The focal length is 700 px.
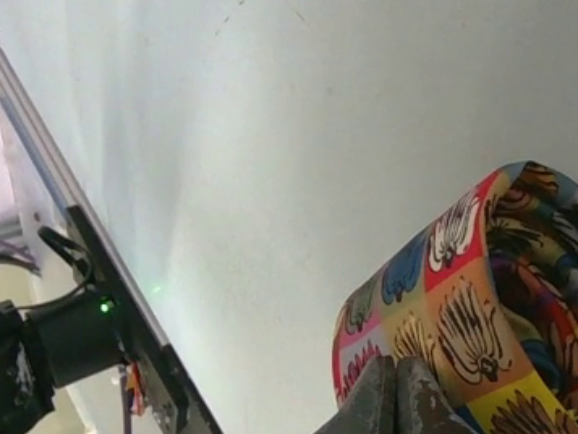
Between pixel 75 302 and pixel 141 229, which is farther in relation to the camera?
pixel 75 302

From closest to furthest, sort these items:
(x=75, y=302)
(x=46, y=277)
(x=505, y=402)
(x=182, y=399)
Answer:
(x=505, y=402) < (x=182, y=399) < (x=75, y=302) < (x=46, y=277)

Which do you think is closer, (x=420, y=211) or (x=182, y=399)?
(x=420, y=211)

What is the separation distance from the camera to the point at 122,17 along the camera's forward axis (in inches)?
14.74

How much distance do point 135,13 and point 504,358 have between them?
0.937 ft

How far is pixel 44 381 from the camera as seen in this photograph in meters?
0.52

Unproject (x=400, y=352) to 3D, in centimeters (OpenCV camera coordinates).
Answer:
(2.4, 2.9, 14.7)

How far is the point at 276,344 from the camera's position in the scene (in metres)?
0.33

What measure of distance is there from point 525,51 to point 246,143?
0.513 ft

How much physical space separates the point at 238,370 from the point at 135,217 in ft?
0.44

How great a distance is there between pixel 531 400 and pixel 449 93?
0.290 ft

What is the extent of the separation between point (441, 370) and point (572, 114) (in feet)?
0.21

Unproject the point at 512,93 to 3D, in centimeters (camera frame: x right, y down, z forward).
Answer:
(5.3, -2.9, 16.3)

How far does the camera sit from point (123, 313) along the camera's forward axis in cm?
54.1

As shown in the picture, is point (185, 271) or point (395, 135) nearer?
point (395, 135)

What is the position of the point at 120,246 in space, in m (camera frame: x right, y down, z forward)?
(-0.118, 0.023, 0.526)

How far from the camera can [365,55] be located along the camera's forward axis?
0.686ft

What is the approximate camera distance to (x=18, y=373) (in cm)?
50.0

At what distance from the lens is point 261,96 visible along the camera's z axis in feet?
0.90

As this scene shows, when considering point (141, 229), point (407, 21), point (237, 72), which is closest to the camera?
point (407, 21)

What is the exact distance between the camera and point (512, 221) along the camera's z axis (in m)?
0.14

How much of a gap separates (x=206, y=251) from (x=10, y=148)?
46.1 cm

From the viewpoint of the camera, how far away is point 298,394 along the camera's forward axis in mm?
329
